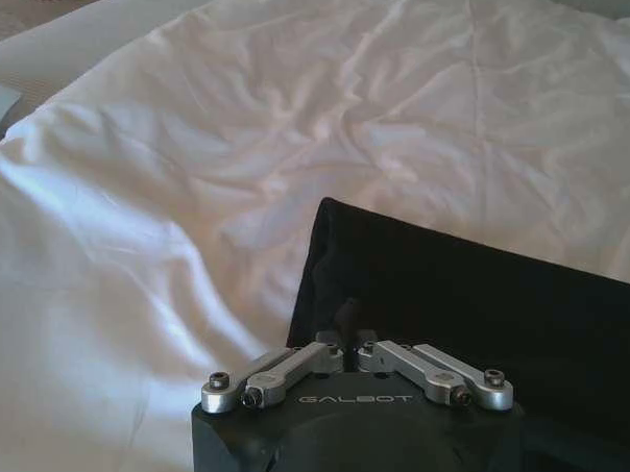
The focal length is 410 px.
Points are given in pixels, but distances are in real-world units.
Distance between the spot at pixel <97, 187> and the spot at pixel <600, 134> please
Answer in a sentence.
It comes to 68.3 centimeters.
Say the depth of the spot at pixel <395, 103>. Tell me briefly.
57.0 centimeters from the camera.
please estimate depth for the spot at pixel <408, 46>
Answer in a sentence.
I'd say 73.4 centimeters.
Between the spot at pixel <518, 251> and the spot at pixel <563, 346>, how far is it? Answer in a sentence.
My estimate is 11.6 centimeters.
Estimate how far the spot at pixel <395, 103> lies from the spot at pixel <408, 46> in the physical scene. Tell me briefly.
roughly 23.3 centimeters
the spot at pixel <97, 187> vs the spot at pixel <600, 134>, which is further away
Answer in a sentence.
The spot at pixel <600, 134> is further.
